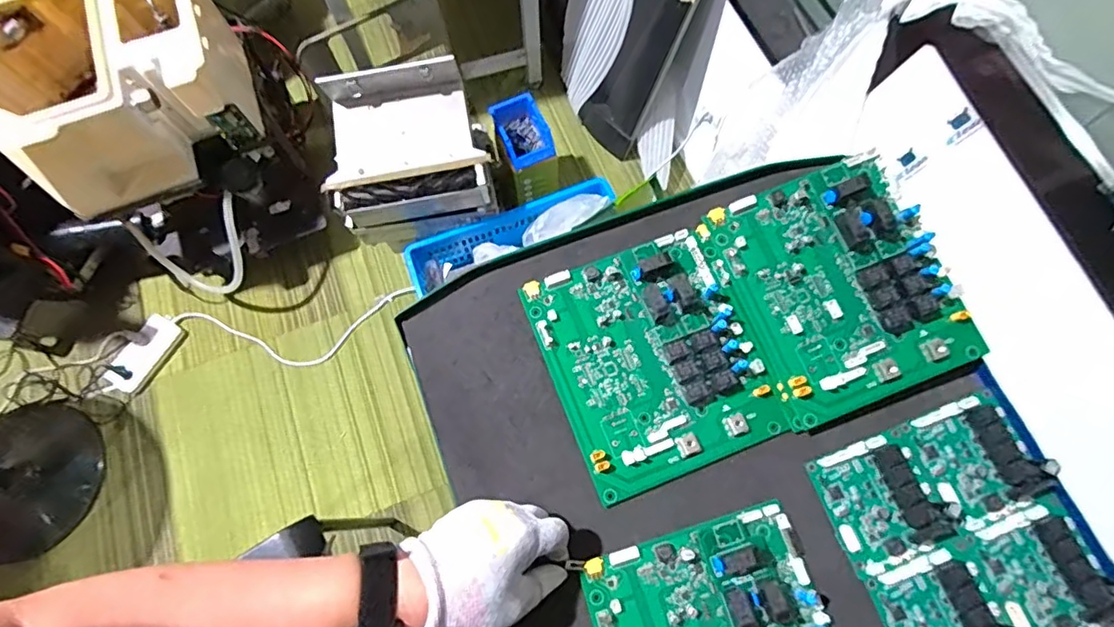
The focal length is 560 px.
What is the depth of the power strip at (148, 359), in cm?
140.1
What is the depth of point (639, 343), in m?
0.47
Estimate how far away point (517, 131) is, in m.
1.28
